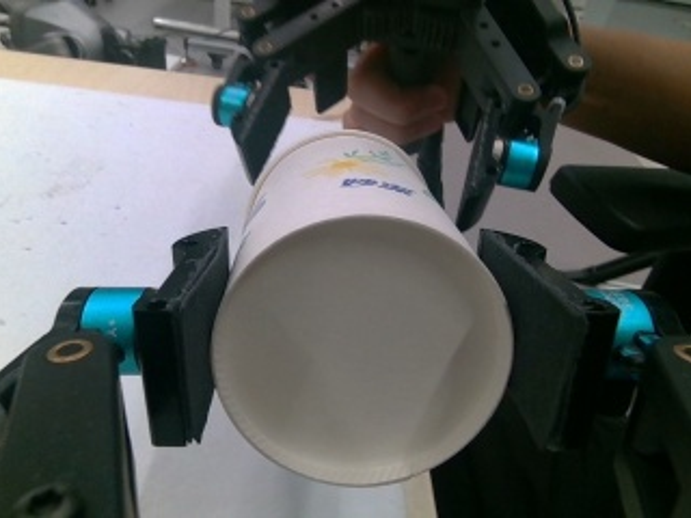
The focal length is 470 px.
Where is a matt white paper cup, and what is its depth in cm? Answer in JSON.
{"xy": [363, 331], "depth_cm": 8.2}
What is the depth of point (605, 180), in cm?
32.7
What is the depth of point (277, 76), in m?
0.169
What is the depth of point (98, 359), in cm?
6.4
